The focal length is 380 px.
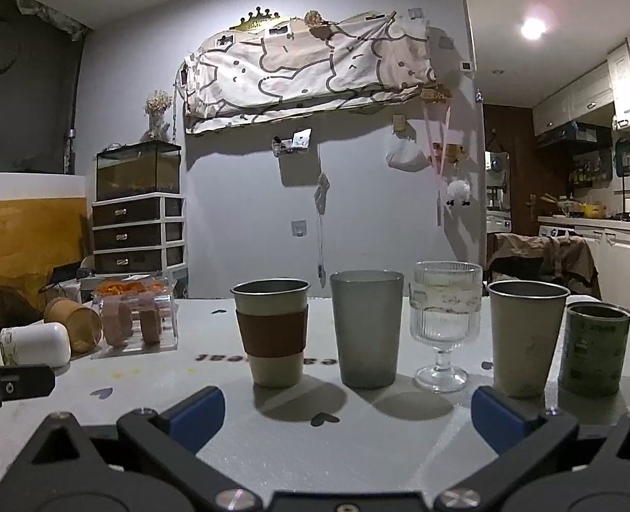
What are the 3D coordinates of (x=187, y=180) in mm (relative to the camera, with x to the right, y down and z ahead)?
(-512, -308, 1461)

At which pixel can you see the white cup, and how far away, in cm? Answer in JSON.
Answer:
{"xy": [36, 344], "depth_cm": 39.8}

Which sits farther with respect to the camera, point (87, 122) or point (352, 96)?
point (87, 122)

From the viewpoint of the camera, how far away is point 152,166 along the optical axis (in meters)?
1.286

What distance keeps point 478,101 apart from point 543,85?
70.51 inches

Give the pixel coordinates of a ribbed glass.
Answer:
(446,324)

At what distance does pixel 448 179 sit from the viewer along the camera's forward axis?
4.173 feet

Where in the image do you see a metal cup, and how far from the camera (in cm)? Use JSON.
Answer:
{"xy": [526, 336], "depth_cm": 29.8}

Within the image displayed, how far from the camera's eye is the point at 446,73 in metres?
1.233

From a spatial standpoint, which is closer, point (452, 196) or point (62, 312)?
point (62, 312)

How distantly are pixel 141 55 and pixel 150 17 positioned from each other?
20.7 cm

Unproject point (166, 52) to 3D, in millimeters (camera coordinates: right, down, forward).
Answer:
(-662, -897, 1426)

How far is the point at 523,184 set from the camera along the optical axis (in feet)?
10.222

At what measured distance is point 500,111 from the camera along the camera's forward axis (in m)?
3.084

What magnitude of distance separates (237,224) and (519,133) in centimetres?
289.1

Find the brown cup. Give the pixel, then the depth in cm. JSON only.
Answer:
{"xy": [72, 324], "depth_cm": 47.6}

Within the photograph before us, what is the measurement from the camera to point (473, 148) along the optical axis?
1.251 meters

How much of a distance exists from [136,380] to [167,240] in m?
1.005

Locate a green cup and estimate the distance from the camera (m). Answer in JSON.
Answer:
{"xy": [596, 349], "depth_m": 0.281}

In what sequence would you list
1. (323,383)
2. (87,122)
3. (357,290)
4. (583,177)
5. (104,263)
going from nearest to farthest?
1. (357,290)
2. (323,383)
3. (104,263)
4. (87,122)
5. (583,177)

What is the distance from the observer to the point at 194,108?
4.491 ft

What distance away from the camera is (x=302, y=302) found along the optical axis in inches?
14.83
